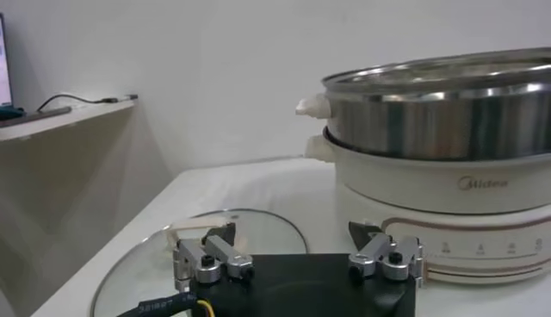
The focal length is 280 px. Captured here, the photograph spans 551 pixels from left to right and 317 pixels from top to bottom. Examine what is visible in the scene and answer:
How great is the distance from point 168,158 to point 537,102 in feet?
2.583

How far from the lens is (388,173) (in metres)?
0.291

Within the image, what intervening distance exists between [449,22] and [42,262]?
144.3cm

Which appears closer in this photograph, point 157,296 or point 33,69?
point 157,296

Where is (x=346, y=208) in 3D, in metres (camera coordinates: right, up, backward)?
(0.092, -0.059, -0.370)

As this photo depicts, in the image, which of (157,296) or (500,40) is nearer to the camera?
(157,296)

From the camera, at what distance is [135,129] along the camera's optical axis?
31.23 inches

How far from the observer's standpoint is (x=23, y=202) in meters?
0.918

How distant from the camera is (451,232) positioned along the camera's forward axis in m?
0.275

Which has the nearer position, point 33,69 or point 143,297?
point 143,297

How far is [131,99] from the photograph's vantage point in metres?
0.743

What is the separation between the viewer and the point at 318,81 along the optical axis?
703 mm

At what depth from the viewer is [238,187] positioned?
2.128ft

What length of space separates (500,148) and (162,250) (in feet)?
1.480

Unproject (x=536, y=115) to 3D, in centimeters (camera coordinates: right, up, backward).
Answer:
(21.2, 3.8, -22.9)

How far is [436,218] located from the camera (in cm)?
27.9

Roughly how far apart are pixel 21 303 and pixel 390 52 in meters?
1.549

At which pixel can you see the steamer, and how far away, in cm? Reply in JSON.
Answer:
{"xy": [448, 130], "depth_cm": 24.8}
